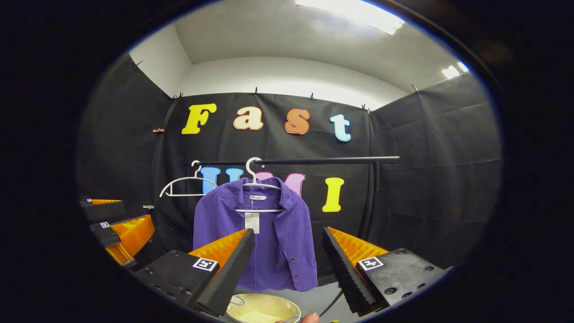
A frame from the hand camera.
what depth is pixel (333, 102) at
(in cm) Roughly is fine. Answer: 117
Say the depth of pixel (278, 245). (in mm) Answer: 440
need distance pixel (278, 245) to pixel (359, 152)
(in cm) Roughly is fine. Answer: 105
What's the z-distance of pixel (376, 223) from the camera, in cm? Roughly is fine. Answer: 95
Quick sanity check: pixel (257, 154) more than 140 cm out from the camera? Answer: no
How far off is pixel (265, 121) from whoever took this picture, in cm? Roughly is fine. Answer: 103
